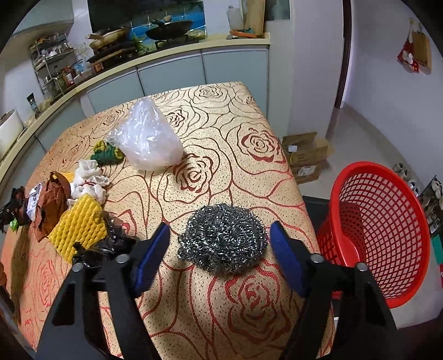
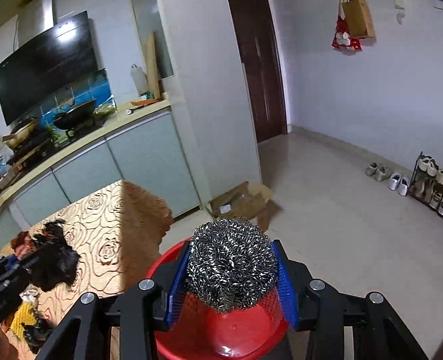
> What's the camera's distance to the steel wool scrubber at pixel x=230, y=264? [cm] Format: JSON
{"answer_cm": 9.0}
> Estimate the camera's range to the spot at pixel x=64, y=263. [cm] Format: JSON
{"answer_cm": 13.3}
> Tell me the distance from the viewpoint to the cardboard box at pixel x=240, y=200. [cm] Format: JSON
{"answer_cm": 110.0}
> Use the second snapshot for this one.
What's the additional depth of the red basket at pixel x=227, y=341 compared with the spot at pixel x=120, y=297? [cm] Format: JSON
{"answer_cm": 23.4}
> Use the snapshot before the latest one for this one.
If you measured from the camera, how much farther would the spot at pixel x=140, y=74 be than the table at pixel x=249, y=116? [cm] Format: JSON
{"answer_cm": 46.8}
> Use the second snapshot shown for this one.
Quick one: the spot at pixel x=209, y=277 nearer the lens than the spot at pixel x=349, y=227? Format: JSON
{"answer": true}
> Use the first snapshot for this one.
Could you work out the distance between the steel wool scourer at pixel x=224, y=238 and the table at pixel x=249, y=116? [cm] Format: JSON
{"answer_cm": 22.3}
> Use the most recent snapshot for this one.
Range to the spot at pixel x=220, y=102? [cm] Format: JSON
{"answer_cm": 89.7}
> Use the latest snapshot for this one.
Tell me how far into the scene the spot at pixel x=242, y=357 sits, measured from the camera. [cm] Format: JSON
{"answer_cm": 15.0}
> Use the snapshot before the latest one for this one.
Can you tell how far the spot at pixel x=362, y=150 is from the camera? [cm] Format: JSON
{"answer_cm": 115.1}
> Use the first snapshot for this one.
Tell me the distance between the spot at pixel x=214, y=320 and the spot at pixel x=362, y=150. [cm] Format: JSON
{"answer_cm": 174.9}
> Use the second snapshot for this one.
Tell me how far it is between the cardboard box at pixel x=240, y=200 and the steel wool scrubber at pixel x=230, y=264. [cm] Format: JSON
{"answer_cm": 101.7}
